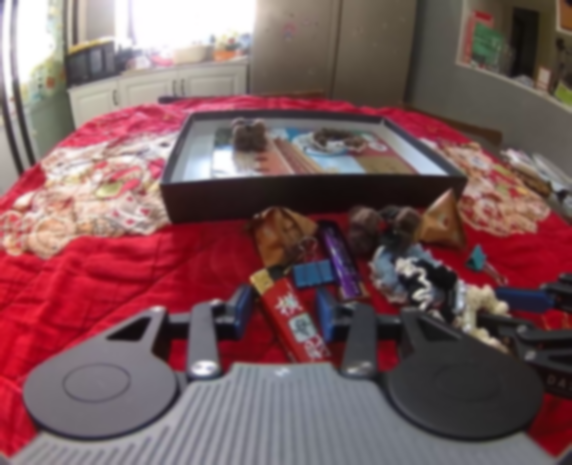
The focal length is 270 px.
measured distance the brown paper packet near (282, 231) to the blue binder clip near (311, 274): 35 millimeters
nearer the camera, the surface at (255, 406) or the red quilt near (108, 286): the surface at (255, 406)
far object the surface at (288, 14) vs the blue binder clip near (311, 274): the surface at (288, 14)
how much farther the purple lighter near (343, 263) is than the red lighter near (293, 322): 49 millimeters
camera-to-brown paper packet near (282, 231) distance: 175 millimeters
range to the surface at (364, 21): 1071 millimeters
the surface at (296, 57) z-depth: 1184 millimeters
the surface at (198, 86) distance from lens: 1517 millimeters
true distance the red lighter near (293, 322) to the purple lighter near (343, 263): 66 millimeters
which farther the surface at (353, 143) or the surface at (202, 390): the surface at (353, 143)
